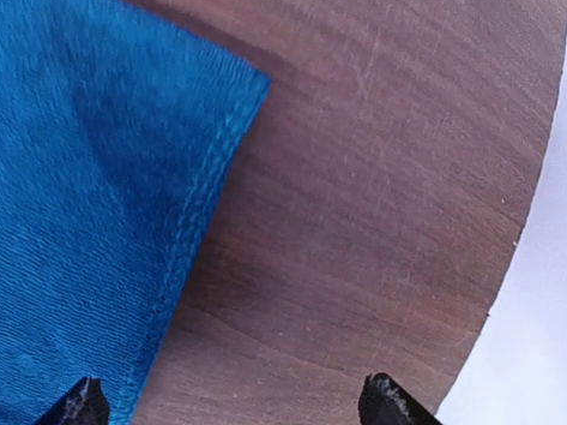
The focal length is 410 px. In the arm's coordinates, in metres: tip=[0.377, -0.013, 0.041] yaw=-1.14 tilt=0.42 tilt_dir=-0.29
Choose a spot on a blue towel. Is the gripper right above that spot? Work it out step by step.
Blue towel: pixel (40, 136)
Spot straight below the gripper: (206, 344)
Offset right in the picture: about -0.044 m
Offset up in the picture: about 0.067 m
Picture right, in the arm's axes = (cos(yaw), sin(yaw)) = (cos(-1.14), sin(-1.14)) = (0.418, -0.909)
Picture up, in the arm's axes = (-sin(yaw), cos(yaw)) = (0.909, 0.418)
Move = offset right * picture right + offset up * picture up = -0.044 * (0.418, -0.909) + 0.067 * (0.909, 0.418) = (0.043, 0.068) m
New position = tip + move = (0.377, -0.013) + (0.043, 0.068) = (0.420, 0.055) m
Length of the move = sqrt(0.043^2 + 0.068^2) = 0.080 m
Lined up (within 0.02 m)? 0.080 >= 0.02, so no
